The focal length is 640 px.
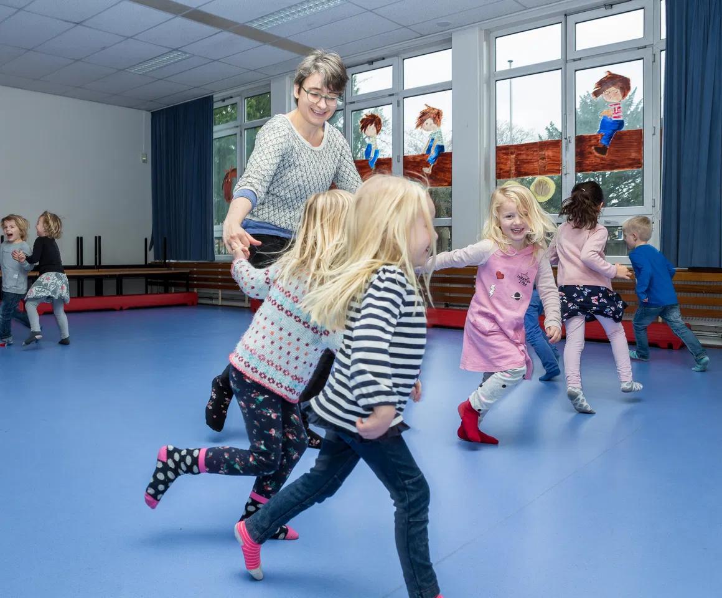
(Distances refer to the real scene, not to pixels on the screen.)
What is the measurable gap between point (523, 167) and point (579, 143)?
0.62 metres

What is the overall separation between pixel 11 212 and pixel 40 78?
6.41ft

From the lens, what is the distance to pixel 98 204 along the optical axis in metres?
10.4

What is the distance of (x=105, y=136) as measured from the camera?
1048 centimetres

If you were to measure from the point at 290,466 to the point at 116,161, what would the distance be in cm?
1013

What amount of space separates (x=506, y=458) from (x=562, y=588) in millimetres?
965

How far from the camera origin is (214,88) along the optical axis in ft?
31.2

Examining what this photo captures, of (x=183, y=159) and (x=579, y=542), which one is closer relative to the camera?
(x=579, y=542)

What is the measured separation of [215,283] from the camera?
9852 mm

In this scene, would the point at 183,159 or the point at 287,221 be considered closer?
the point at 287,221

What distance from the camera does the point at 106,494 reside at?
1.95 metres

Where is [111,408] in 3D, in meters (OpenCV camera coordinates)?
(-1.20, 0.53, 3.09)

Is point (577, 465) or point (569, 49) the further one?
point (569, 49)

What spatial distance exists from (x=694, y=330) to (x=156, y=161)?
8.68 metres

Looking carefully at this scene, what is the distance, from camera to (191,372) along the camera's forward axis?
161 inches

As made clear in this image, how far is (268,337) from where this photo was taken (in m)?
1.56

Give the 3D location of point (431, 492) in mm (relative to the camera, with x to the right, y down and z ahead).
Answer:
(219, 600, 1990)

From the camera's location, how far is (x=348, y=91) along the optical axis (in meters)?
8.34

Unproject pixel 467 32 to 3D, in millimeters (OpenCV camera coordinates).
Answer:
(1147, -2883, 6934)

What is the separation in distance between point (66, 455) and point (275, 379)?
1226 millimetres

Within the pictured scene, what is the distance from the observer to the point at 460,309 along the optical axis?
700 centimetres

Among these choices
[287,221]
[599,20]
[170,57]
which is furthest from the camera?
[170,57]

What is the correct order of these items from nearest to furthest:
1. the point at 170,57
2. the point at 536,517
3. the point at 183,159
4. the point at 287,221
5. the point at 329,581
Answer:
the point at 329,581, the point at 536,517, the point at 287,221, the point at 170,57, the point at 183,159
